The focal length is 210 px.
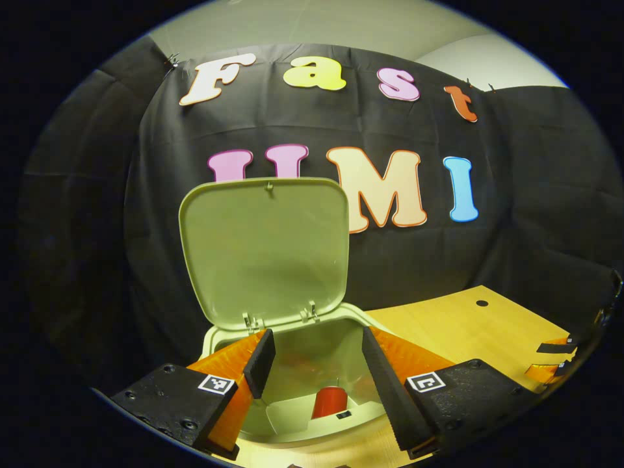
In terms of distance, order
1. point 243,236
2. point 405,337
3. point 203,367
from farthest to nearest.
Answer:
point 405,337 > point 243,236 > point 203,367

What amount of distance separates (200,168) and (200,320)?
1.939 feet

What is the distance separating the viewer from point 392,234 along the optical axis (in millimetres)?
632

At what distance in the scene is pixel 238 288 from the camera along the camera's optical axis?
0.21 m

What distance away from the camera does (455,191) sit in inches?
24.33

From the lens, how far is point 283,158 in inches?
21.62

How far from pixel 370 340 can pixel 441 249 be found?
70.3 cm

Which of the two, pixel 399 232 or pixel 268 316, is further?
pixel 399 232

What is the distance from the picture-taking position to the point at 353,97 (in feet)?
1.76

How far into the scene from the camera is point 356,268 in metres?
0.65

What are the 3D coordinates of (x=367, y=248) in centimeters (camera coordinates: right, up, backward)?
(17.4, -5.1, -63.3)

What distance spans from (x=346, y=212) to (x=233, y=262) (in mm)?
140

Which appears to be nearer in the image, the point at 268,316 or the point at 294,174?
the point at 268,316

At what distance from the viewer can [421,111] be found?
556 millimetres

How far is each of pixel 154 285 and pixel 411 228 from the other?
3.074ft

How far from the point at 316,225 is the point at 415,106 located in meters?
0.71

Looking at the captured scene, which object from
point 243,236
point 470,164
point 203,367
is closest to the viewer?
point 203,367

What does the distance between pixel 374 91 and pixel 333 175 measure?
1.321 feet

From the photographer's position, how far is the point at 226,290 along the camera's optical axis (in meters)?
0.21

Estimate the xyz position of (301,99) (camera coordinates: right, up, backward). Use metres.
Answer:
(-0.037, 0.474, -0.522)

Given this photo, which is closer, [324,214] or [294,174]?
[324,214]

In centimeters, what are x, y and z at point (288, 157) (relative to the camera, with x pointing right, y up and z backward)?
(-6.6, 24.4, -55.0)

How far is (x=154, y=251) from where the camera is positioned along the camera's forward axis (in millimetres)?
560
